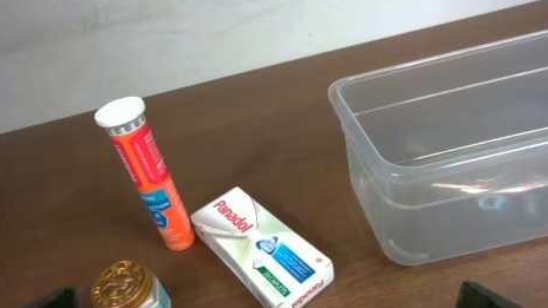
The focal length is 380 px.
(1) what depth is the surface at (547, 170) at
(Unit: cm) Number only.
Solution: 22.8
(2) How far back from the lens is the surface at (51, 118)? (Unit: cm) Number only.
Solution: 62.5
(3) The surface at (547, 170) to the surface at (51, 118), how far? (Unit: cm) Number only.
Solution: 66.5
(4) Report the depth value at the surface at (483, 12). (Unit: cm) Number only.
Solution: 64.0
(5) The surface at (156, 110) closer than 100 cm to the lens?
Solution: Yes
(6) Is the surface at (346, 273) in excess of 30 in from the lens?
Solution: No
